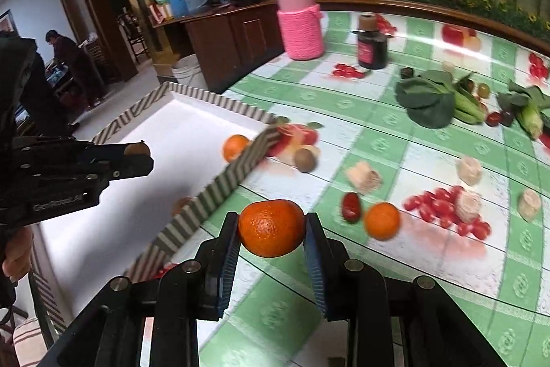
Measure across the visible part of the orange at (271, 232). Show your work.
Real size: about 2.6 cm
Edges: (269, 200), (274, 257)
Size in the image = sqrt((274 - 269)^2 + (257 - 200)^2) = 57 px
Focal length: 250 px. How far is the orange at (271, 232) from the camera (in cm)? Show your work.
Distance from the camera = focal length * real size / size in the image = 250 * 2.6 / 57 = 11.4 cm
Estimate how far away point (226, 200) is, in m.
0.242
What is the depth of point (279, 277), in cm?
17.5
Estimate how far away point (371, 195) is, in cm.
21.3
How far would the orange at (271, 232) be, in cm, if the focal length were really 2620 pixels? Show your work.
Distance from the camera = focal length * real size / size in the image = 2620 * 2.6 / 57 = 119.5 cm
